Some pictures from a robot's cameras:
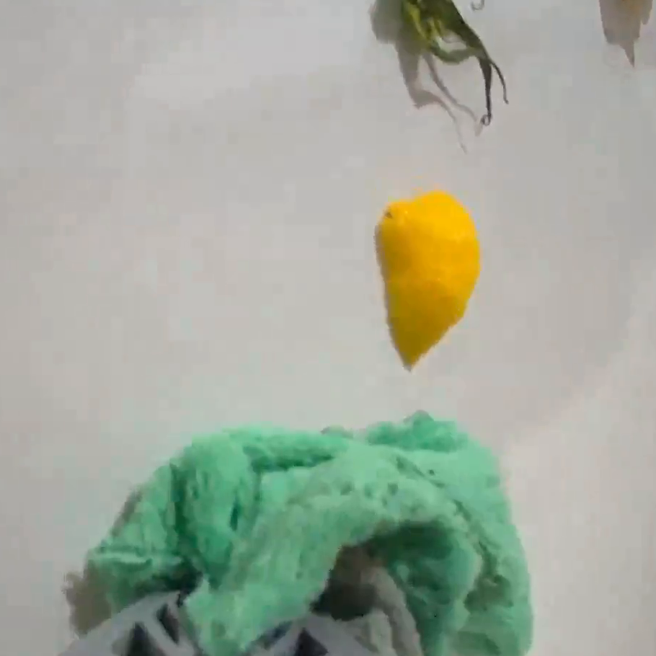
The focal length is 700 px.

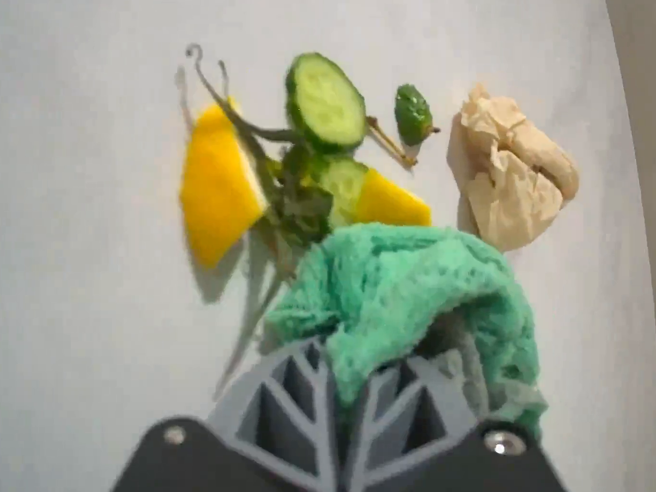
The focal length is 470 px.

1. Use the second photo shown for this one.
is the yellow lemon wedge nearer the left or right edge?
left
